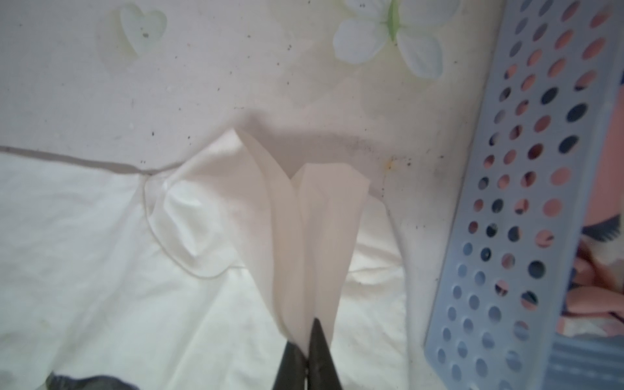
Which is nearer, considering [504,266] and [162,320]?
[504,266]

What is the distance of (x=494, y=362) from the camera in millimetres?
116

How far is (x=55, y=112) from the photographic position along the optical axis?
6.22 inches

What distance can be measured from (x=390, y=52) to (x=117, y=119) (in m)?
0.21

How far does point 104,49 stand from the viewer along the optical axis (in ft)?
0.52

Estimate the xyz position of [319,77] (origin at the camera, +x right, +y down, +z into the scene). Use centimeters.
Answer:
(1.0, -9.1, 16.6)

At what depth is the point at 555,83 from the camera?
4.65 inches

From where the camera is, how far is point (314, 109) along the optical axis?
0.17 meters

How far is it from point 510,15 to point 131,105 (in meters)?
0.28

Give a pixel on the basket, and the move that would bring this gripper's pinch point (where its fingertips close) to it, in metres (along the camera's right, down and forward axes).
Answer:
(489,270), offset (0.112, -0.014, 0.038)

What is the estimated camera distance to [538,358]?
96mm

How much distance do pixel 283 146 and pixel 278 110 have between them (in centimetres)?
2.5

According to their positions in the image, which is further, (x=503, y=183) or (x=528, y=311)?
(x=503, y=183)

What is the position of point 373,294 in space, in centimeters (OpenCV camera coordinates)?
(5.1, 6.4, 16.7)

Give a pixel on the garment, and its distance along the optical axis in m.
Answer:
(84,253), 0.161 m

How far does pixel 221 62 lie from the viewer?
162 millimetres

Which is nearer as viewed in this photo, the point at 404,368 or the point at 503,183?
the point at 503,183

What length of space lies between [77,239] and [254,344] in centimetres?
15.0

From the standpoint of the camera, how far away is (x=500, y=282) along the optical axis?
12.4cm
